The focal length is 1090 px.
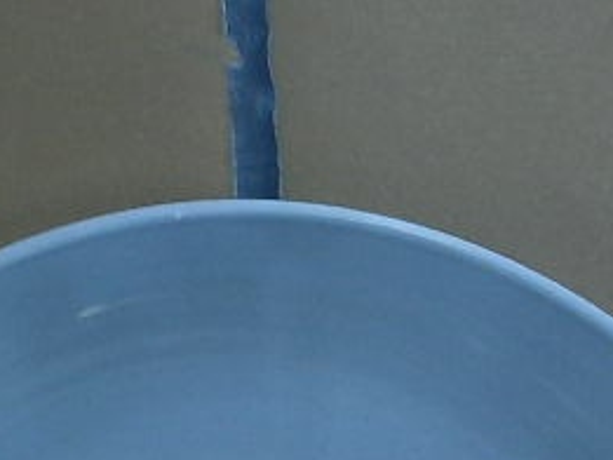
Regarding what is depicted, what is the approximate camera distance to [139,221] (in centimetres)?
18.5

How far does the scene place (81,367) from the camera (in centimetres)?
19.3

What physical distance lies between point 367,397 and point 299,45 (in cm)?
7.3

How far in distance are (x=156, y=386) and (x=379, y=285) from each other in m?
0.04

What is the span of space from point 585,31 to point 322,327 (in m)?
0.09

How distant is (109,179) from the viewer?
211 mm

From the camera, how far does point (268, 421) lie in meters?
0.20

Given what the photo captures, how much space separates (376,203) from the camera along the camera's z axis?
216 millimetres

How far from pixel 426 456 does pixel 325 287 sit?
36mm

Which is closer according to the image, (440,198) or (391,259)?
(391,259)

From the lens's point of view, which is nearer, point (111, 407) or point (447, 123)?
point (111, 407)

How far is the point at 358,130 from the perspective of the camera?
0.721 feet

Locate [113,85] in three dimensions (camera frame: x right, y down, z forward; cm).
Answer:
(-3.9, -2.9, 21.6)

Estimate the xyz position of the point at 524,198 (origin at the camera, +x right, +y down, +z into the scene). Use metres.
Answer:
(0.043, -0.006, 0.220)

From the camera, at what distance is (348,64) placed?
0.733 ft

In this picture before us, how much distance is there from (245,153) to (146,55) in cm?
2.9

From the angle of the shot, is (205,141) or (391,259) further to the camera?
(205,141)

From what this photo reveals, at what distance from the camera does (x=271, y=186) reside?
0.704ft

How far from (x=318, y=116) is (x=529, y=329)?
59mm

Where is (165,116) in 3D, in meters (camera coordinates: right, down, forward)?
(-0.028, -0.023, 0.216)

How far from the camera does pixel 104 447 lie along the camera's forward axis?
195mm
